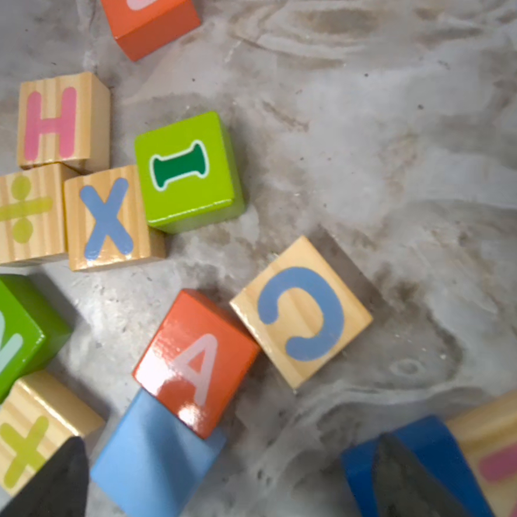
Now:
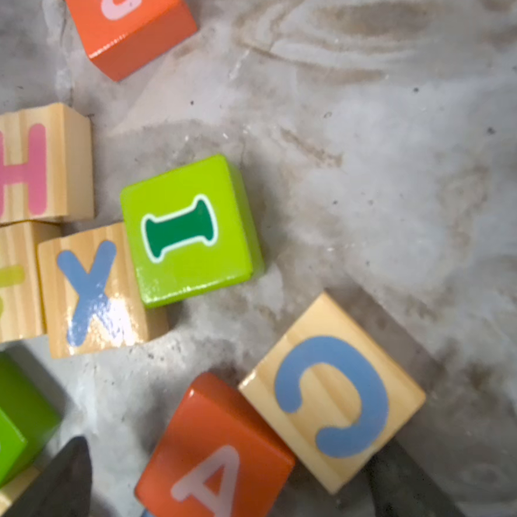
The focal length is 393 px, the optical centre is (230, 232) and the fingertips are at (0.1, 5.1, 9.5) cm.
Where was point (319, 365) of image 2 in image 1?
[293, 289]
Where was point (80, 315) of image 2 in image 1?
[96, 235]
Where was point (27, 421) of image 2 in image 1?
[46, 324]
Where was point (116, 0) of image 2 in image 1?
out of view
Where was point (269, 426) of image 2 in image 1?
[247, 329]
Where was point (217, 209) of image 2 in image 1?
[209, 151]
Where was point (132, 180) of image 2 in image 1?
[143, 133]
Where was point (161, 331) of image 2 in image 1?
[159, 254]
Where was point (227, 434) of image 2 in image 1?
[209, 328]
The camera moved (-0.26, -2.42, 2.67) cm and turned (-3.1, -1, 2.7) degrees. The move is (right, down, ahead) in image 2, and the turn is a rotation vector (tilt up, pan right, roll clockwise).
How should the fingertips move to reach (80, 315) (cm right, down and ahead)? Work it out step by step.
Match in image 1: (96, 235)
Lens distortion: small
Corrected for the turn = (96, 235) rotated by (3.1, 1, -2.7) degrees = (103, 220)
Disparity in y = 220 - 315 = -95 px
Pixels from centre = 220 - 232 = -12 px
Depth = (focal length * move down - pixels from centre * move ahead) / disparity = (393 * (-2.42) - (-12) * 2.67) / (-95) = (-951.06 - (-32.04)) / (-95) = -919.02 / (-95) = 9.7 cm
Right of the camera = (x - centre x) * depth / focal length = (80 - 230) * 9.7 / 393 = -3.7 cm
Down from the camera = (y - centre y) * depth / focal length = (315 - 232) * 9.7 / 393 = 2.0 cm
From the fingertips = (right, down, depth) - fingertips = (-3.7, 2.0, 9.7) - (0.1, 5.1, 9.5) = (-3.8, -3.1, 0.2) cm
Between the fingers? no
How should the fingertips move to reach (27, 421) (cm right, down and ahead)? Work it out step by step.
Match in image 1: (46, 324)
Lens distortion: small
Corrected for the turn = (46, 324) rotated by (3.1, 1, -2.7) degrees = (60, 309)
Disparity in y = 309 - 421 = -112 px
Pixels from centre = 309 - 232 = 77 px
Depth = (focal length * move down - pixels from centre * move ahead) / disparity = (393 * (-2.42) - 77 * 2.67) / (-112) = (-951.06 - 205.59) / (-112) = -1156.65 / (-112) = 10.3 cm
Right of the camera ≈ -5.3 cm
Down from the camera ≈ 4.7 cm
From the fingertips = (right, down, depth) - fingertips = (-5.3, 4.7, 10.3) - (0.1, 5.1, 9.5) = (-5.4, -0.4, 0.8) cm
Between the fingers? no
